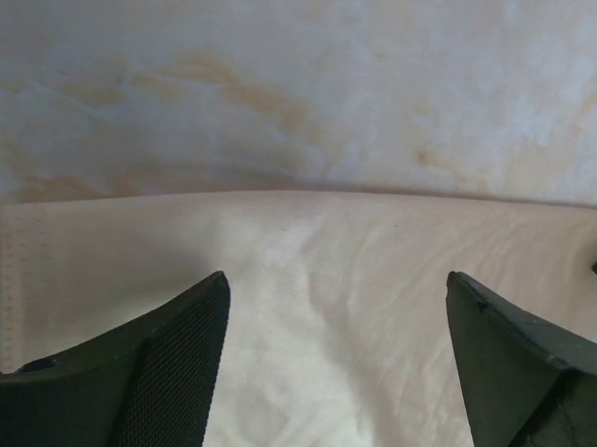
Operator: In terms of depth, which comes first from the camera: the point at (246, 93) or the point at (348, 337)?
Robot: point at (246, 93)
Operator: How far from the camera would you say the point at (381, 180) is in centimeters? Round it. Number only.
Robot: 20
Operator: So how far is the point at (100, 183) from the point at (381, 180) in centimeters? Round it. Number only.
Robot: 12
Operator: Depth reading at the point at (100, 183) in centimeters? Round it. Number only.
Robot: 14
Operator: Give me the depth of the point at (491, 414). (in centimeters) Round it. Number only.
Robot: 10
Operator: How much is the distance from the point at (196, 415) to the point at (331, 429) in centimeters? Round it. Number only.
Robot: 15
